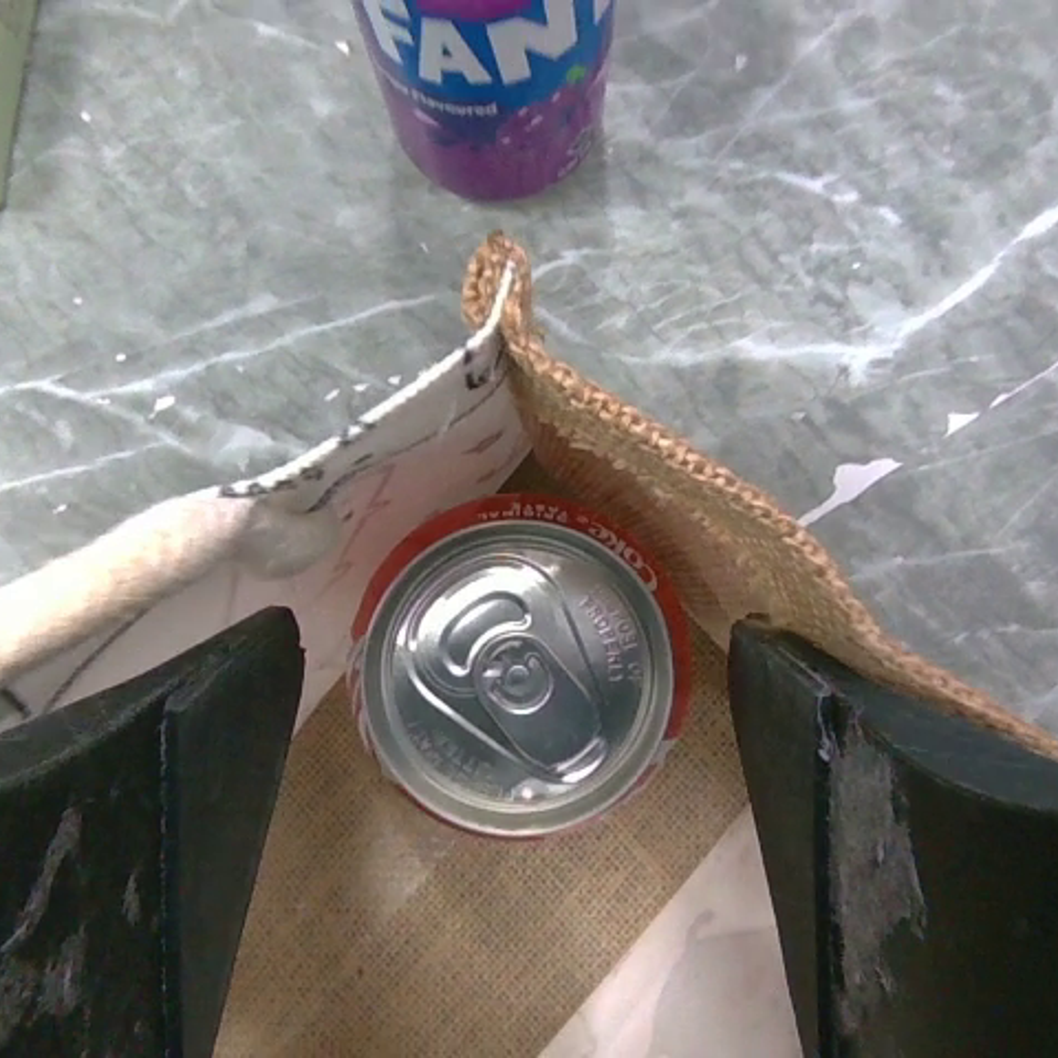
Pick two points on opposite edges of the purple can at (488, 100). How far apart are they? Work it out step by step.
Physical size ≈ 5.8 cm
Opposite edges: (386, 100), (602, 100)
Size in the image = 602 − 386 = 216 px
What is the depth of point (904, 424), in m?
0.27
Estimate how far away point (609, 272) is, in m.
0.27
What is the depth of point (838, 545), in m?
0.27
